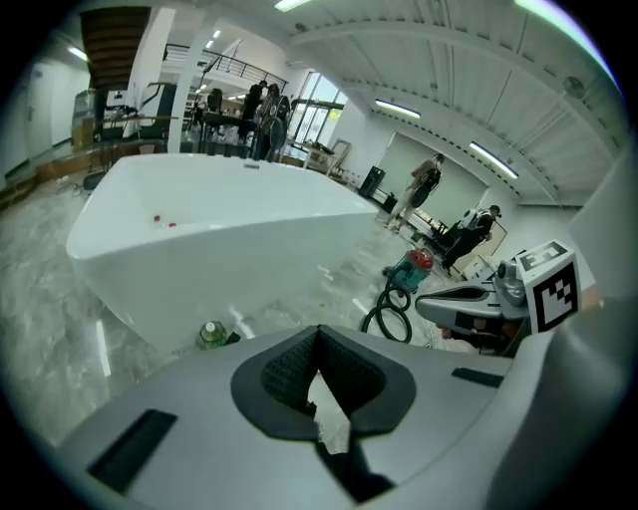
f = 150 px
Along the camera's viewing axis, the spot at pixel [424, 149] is 378.3 cm out.
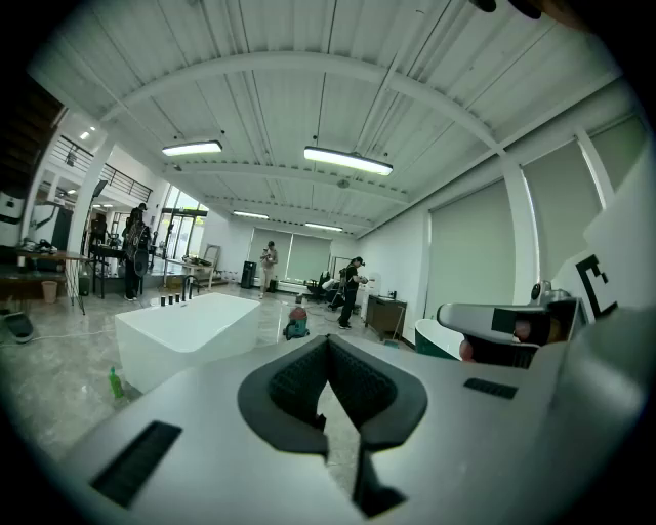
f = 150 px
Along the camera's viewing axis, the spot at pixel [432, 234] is 280.5 cm out.
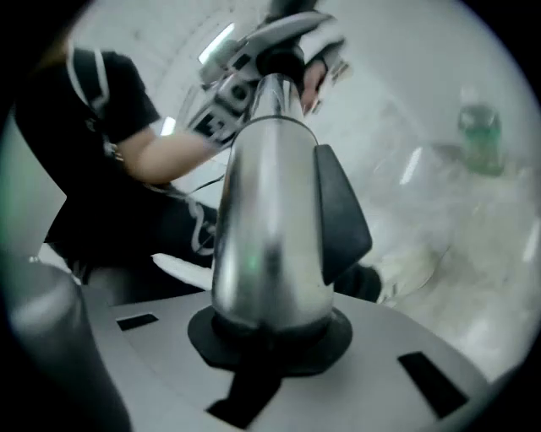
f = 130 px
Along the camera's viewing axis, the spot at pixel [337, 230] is 8.8 cm out.
